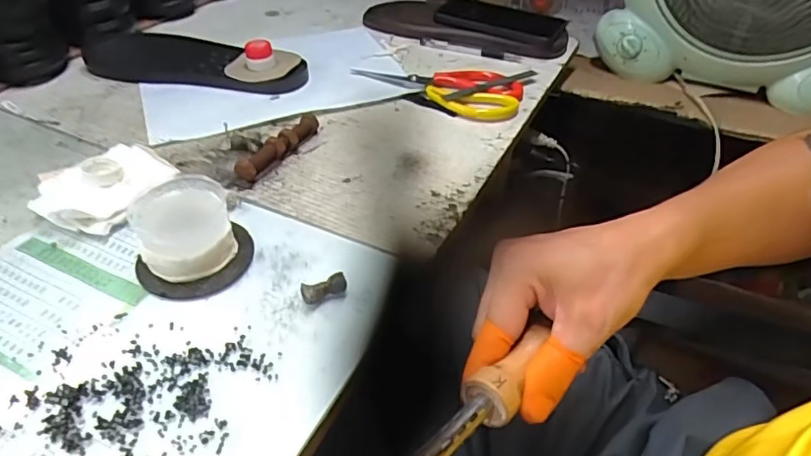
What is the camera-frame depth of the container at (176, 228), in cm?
40.7
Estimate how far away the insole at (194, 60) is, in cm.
64.6
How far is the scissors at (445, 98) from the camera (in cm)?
63.9
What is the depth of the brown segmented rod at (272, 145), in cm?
52.6
